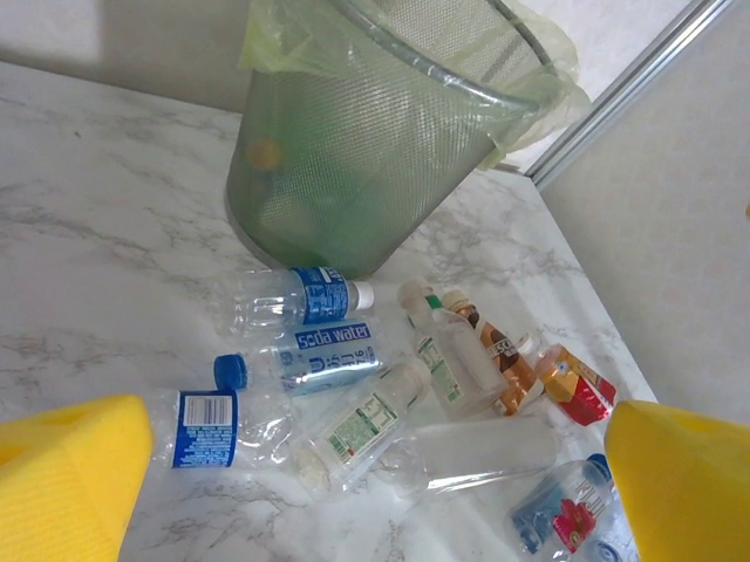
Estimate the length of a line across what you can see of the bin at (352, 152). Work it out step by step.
Real size ≈ 26.9 cm
Edges: (238, 139), (526, 139)
Size in pixels = 526 − 238 = 288 px
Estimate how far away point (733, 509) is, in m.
0.06
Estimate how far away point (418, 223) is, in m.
0.47
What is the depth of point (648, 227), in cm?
79.3
